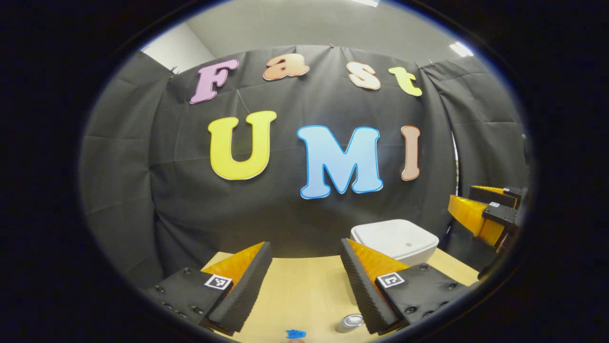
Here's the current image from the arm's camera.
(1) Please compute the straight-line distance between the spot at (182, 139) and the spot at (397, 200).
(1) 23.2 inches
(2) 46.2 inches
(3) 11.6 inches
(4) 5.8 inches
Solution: 2
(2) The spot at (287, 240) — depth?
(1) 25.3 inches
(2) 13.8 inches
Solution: 1
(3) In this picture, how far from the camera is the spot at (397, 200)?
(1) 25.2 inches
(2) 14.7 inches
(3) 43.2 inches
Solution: 1
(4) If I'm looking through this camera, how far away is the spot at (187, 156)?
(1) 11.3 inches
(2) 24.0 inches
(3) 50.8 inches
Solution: 2
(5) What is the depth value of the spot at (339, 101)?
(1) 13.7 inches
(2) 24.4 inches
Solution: 2
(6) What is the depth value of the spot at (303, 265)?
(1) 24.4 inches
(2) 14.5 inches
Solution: 1
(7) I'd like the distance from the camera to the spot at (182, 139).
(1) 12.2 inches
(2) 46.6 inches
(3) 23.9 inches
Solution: 3
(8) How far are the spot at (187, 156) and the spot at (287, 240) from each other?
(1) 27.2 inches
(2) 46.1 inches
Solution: 1
